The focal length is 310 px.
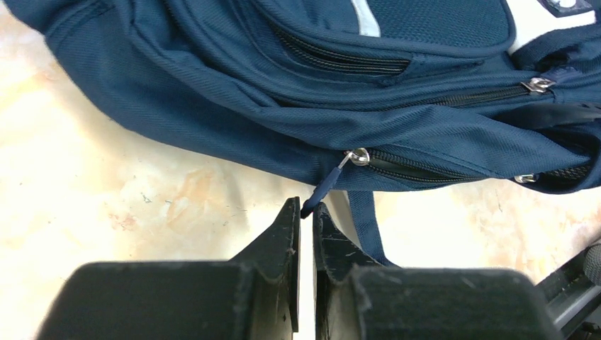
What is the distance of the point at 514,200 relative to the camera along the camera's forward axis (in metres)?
0.316

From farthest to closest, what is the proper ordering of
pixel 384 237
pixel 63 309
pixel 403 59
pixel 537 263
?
pixel 537 263, pixel 384 237, pixel 403 59, pixel 63 309

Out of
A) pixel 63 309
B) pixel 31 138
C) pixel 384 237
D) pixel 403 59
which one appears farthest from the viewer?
pixel 384 237

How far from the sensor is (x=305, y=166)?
16.6cm

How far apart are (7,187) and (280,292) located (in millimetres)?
176

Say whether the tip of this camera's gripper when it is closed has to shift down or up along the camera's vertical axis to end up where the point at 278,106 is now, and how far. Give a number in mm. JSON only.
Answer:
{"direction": "up", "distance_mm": 48}

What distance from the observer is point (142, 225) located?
17.0cm

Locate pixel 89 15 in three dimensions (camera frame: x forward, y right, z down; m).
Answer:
(0.135, -0.096, -0.069)

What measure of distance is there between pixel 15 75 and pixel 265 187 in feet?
0.477

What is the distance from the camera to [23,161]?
153 mm

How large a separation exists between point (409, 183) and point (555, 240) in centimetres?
29.5

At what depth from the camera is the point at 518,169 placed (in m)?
0.150

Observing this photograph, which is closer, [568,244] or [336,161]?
[336,161]

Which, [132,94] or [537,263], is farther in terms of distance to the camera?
[537,263]

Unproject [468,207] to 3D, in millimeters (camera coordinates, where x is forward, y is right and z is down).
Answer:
(285, 153, 35)

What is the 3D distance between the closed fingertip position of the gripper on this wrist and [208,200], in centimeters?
7.1

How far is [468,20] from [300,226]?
14.0 centimetres

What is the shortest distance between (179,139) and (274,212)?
77 millimetres

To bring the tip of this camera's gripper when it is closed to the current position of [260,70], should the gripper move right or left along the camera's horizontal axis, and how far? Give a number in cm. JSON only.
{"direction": "left", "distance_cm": 2.0}

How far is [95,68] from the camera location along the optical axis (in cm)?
14.4

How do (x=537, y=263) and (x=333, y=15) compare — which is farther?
(x=537, y=263)

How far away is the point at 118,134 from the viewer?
0.172 metres

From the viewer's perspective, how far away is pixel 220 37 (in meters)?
0.133

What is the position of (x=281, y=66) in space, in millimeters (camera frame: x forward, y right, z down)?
(142, -11, -48)

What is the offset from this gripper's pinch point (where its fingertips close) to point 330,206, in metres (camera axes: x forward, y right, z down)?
(0.073, 0.018, 0.007)

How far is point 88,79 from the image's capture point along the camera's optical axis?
5.73 inches

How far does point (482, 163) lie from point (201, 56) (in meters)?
0.141
